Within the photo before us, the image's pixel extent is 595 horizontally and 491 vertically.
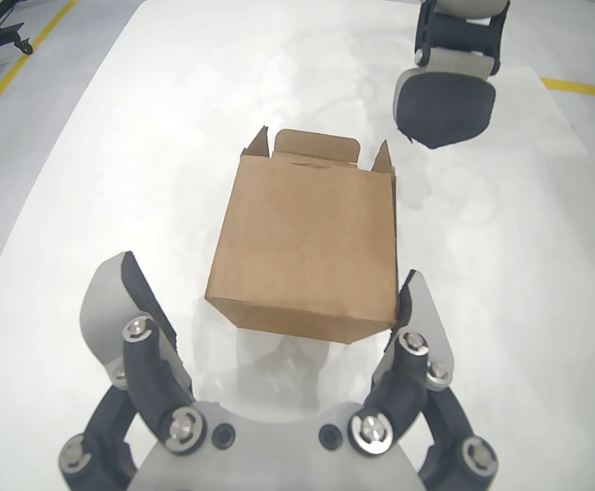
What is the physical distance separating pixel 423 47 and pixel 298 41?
266 mm

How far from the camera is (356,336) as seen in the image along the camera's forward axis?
141 mm

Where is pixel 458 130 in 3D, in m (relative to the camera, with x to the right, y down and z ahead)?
(0.100, -0.072, 0.161)

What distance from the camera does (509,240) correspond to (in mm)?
222

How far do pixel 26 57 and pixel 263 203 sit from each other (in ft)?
8.40

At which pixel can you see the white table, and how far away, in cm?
[118, 137], 24.6 cm

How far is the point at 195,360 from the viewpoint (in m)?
0.16

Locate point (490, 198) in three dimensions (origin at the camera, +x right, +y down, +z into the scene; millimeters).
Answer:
(181, -44, 242)

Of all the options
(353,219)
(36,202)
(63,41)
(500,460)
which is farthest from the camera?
(63,41)

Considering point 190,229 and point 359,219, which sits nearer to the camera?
point 359,219

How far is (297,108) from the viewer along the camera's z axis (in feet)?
0.92

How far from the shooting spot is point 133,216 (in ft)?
0.68

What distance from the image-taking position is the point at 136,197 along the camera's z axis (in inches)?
8.47

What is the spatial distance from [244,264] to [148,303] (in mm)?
41

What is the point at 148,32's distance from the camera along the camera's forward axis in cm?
34.0

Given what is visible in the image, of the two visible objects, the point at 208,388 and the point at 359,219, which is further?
the point at 208,388

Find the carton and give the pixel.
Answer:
(306, 242)

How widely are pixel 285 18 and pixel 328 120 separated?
8.91 inches

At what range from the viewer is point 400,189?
0.24 metres
